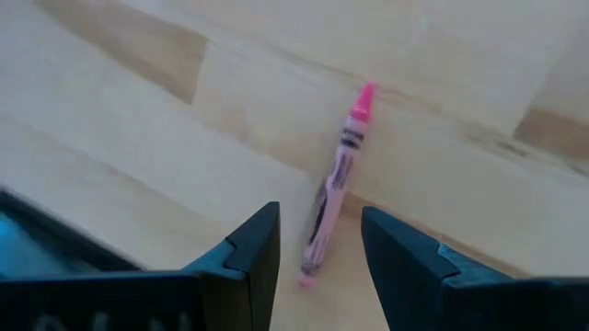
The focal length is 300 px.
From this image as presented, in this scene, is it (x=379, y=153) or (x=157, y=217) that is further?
(x=157, y=217)

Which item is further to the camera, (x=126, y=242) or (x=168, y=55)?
(x=126, y=242)

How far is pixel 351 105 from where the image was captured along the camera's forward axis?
120mm

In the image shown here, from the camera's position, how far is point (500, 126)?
0.11 metres

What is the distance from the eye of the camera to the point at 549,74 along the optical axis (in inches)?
3.90

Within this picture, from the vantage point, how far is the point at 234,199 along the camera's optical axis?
0.479 feet

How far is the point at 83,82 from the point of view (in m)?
0.15

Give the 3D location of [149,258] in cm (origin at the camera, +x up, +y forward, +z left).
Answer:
(-5.4, 17.3, 8.8)

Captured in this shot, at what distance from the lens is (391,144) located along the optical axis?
0.12 m

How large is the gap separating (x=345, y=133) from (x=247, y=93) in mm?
47

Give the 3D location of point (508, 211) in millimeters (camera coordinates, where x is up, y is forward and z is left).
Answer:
(-17, 113, -79)

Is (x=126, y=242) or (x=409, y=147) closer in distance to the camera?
(x=409, y=147)

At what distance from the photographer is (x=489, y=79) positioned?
4.10 inches

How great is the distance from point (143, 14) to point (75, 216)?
0.425 ft

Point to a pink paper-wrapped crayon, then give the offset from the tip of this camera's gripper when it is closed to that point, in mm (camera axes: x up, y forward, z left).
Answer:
[336,179], offset (13, 19, -5)

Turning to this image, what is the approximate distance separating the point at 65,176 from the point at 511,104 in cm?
22.7

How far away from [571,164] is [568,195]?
0.038ft

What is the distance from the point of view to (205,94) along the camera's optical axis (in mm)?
136
